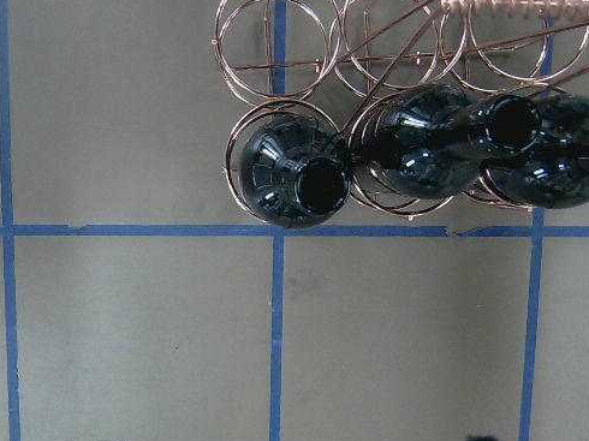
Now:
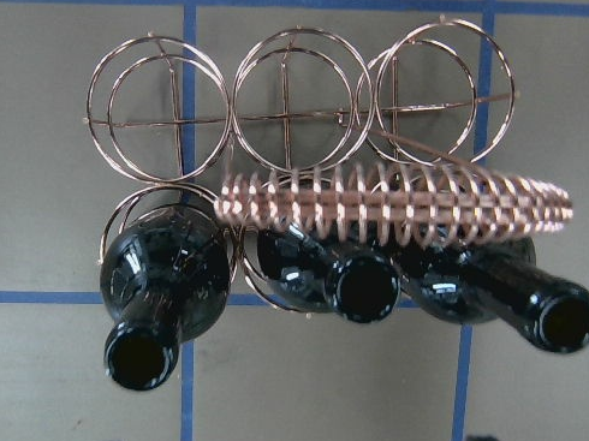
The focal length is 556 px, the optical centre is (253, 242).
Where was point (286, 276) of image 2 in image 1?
[406, 163]
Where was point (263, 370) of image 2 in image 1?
[347, 297]
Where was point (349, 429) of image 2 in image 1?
[427, 353]
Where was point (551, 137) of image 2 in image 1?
out of view
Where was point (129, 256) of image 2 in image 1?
[265, 150]
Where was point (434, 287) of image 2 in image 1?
[535, 173]
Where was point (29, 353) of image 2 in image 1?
[131, 283]
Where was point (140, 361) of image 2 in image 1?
[320, 190]
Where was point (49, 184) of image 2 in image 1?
[153, 124]
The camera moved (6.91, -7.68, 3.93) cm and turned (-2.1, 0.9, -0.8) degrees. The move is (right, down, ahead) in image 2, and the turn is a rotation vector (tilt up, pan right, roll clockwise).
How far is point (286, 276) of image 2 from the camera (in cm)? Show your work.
In image 1: (406, 163)
Lens distortion: small
Corrected for the turn = (406, 163) rotated by (2.1, -0.9, 0.8) degrees = (399, 145)
Parallax in y = 145 - 276 = -131 px
Pixels from centre = 145 - 242 = -97 px
Depth = (focal length * move down - pixels from centre * move ahead) / parallax = (556 * (-7.68) - (-97) * 3.93) / (-131) = (-4270.08 - (-381.21)) / (-131) = -3888.87 / (-131) = 29.7 cm
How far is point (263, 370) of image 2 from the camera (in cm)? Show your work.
In image 1: (347, 297)
Lens distortion: small
Corrected for the turn = (347, 297) rotated by (2.1, -0.9, 0.8) degrees = (337, 278)
Parallax in y = 278 - 370 = -92 px
Pixels from centre = 278 - 242 = 36 px
Depth = (focal length * move down - pixels from centre * move ahead) / parallax = (556 * (-7.68) - 36 * 3.93) / (-92) = (-4270.08 - 141.48) / (-92) = -4411.56 / (-92) = 48.0 cm
